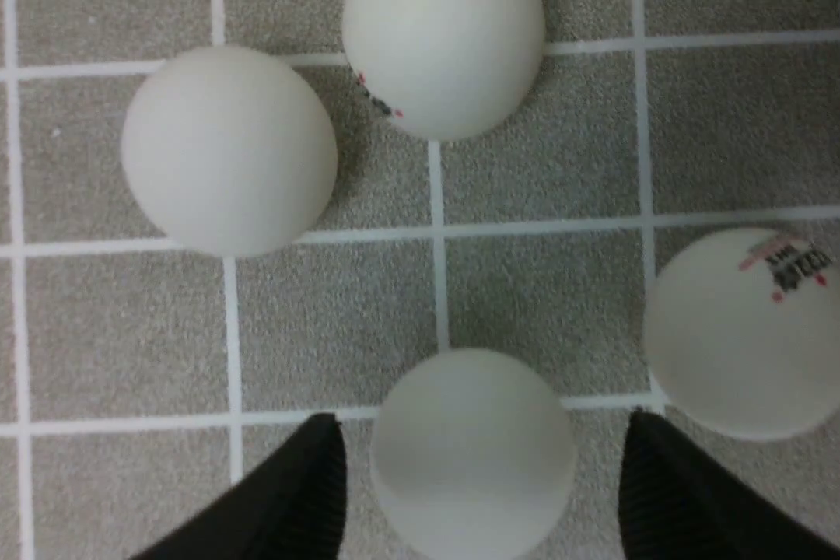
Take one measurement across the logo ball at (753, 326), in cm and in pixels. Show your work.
Physical size ≈ 3.9 cm
Opposite edges: (753, 227), (753, 441)
Size in pixels = 441 - 227 = 214 px
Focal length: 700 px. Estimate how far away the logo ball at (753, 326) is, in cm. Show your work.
Distance from the camera = focal length * physical size / size in pixels = 700 * 3.9 / 214 = 12.8 cm
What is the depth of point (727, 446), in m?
0.158
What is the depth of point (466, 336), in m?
0.159
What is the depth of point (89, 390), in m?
0.158
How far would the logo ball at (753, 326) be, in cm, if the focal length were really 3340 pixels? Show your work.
Distance from the camera = focal length * physical size / size in pixels = 3340 * 3.9 / 214 = 60.9 cm
